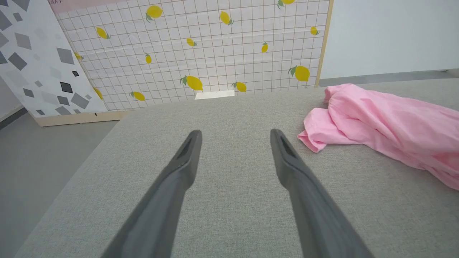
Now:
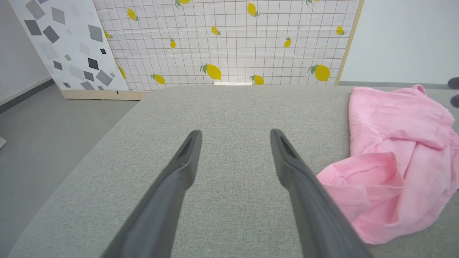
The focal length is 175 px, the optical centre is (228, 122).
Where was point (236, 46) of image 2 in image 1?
[214, 55]
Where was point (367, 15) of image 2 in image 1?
[338, 13]
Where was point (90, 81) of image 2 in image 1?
[65, 106]
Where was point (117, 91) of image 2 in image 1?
[95, 113]
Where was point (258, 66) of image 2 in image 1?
[238, 73]
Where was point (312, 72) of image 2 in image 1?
[292, 74]
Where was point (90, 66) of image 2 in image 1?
[63, 90]
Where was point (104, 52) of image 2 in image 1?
[77, 74]
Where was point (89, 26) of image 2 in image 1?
[58, 49]
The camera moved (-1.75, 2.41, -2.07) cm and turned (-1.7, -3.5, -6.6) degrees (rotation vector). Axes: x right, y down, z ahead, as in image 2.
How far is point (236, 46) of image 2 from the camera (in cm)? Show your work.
In image 1: (214, 55)
Lens distortion: small
With the camera's turn undone = (214, 55) rotated by (1.7, 3.5, 6.6) degrees = (233, 49)
Disparity in x = 233 - 236 = -3 px, too small to triangulate
Depth ~ 88.8 cm
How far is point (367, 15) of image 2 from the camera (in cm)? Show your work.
In image 1: (338, 13)
Lens distortion: too large to triangulate
Depth ~ 88.4 cm
